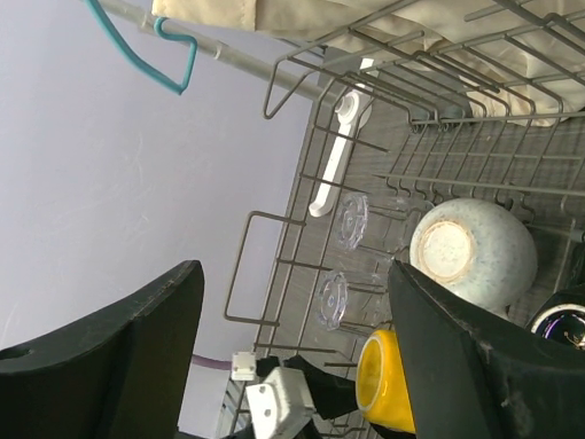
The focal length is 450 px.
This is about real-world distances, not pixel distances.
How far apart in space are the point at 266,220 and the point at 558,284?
658mm

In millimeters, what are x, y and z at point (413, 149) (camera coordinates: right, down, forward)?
(165, -95, 610)

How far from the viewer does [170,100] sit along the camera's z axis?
85.2cm

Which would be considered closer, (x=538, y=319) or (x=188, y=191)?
(x=538, y=319)

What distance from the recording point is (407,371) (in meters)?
0.126

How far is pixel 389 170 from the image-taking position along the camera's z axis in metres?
0.646

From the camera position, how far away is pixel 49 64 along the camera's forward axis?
760mm

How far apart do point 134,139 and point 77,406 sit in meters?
0.827

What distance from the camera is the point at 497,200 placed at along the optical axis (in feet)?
1.461

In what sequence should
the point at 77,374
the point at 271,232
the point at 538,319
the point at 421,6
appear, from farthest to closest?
the point at 271,232
the point at 421,6
the point at 538,319
the point at 77,374

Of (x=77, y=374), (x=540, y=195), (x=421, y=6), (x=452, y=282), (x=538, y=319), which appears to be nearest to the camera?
(x=77, y=374)

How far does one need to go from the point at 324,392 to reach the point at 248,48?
705 mm

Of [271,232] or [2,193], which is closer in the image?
[2,193]

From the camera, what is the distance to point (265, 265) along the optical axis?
3.190 feet

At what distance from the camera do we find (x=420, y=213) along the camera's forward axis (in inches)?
19.49

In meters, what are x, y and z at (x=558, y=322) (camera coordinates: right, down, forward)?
(0.140, 0.055, 0.234)

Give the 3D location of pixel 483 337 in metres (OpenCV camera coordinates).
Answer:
(0.035, 0.022, 0.082)

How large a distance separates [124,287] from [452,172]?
0.635 meters

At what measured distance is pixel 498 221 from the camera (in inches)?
13.36

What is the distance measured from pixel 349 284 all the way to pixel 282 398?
0.171 meters

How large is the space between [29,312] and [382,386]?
2.252 ft

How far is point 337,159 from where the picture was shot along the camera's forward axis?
2.416 ft

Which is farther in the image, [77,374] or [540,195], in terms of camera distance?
[540,195]
